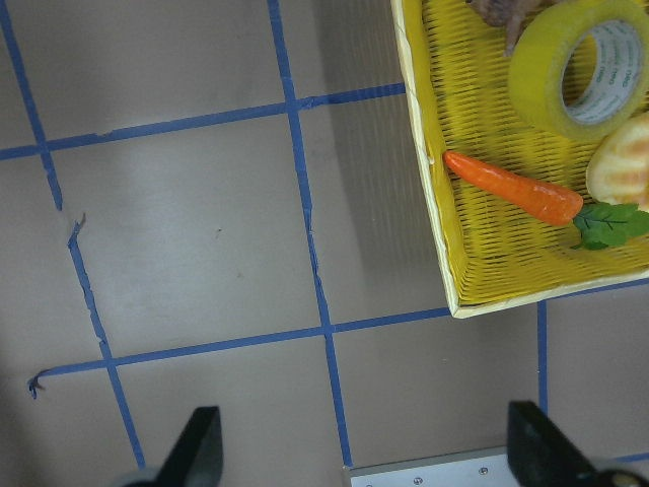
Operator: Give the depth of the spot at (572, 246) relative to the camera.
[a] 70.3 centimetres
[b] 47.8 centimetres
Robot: [b]
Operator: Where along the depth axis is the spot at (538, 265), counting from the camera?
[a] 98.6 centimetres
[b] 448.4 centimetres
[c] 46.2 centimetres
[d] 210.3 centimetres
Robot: [c]
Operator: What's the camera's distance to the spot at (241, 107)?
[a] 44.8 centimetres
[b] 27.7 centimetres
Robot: [a]
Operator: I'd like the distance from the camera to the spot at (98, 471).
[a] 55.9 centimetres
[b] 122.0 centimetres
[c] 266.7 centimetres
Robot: [a]
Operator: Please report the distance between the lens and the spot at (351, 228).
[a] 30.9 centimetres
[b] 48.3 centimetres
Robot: [b]
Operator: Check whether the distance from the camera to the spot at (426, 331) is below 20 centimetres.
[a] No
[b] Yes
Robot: [a]
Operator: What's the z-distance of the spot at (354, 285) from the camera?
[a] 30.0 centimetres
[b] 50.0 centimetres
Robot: [b]
